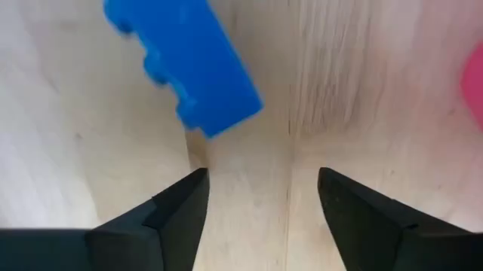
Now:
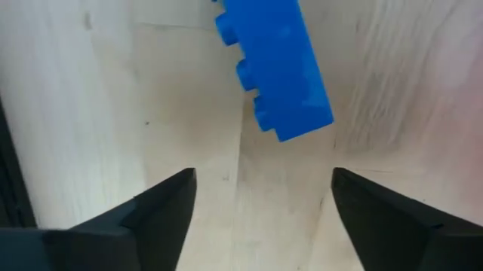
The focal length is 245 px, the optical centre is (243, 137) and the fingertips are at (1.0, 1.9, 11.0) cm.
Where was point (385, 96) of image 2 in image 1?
[333, 69]
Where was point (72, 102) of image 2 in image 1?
out of view
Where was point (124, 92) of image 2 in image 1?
[46, 104]
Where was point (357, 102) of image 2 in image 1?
[304, 80]
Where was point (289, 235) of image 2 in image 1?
[260, 231]
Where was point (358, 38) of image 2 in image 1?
[291, 7]
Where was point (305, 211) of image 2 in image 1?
[272, 204]
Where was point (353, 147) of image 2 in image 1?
[309, 130]
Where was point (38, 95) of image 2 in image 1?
out of view
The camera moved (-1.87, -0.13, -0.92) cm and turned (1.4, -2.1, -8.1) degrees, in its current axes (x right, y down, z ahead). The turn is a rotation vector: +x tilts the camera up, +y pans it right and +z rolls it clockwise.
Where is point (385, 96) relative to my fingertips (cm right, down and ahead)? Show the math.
Match in image 1: (333, 69)
Lens distortion: small
Corrected for the turn = (333, 69) rotated by (-1.4, 2.1, 8.1) degrees = (351, 88)
Parallax in x = 351 - 385 = -34 px
Pixels from centre = 351 - 243 = 108 px
Depth = (focal length × move right - pixels from centre × move ahead) / parallax = (245 × (-1.87) - 108 × (-0.92)) / (-34) = (-458.15 - (-99.36)) / (-34) = -358.79 / (-34) = 10.6 cm
Right of the camera = (x - centre x) × depth / focal length = (385 - 243) × 10.6 / 245 = 6.1 cm
Down from the camera = (y - centre y) × depth / focal length = (96 - 137) × 10.6 / 245 = -1.8 cm
From the fingertips = (right, down, depth) - fingertips = (6.1, -1.8, 10.6) - (1.0, 1.9, 11.0) = (5.1, -3.7, -0.4) cm
Between the fingers? no
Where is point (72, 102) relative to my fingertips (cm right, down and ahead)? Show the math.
Match in image 1: out of view, so can't triangulate
Depth ≈ 10.7 cm
Right of the camera = (x - centre x) × depth / focal length = (72 - 243) × 10.7 / 245 = -7.5 cm
Down from the camera = (y - centre y) × depth / focal length = (102 - 137) × 10.7 / 245 = -1.5 cm
From the fingertips = (right, down, depth) - fingertips = (-7.5, -1.5, 10.7) - (1.0, 1.9, 11.0) = (-8.5, -3.4, -0.3) cm
Between the fingers? no
